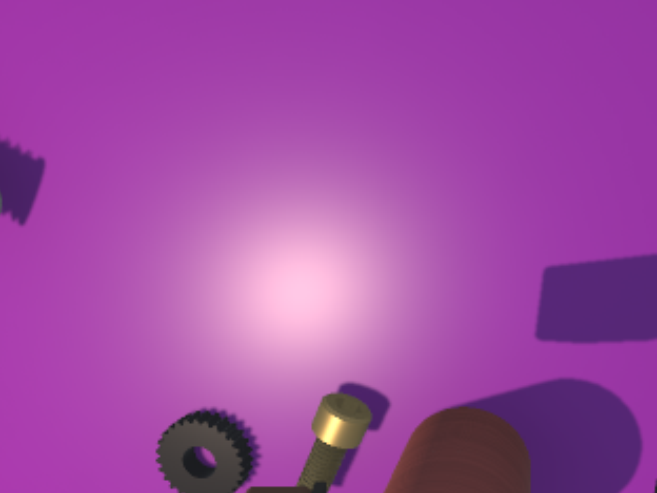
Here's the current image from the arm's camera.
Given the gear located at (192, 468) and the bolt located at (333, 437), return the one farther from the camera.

gear

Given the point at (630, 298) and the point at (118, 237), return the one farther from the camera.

point at (118, 237)

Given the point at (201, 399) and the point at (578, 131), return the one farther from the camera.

point at (201, 399)

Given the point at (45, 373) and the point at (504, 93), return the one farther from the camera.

point at (45, 373)

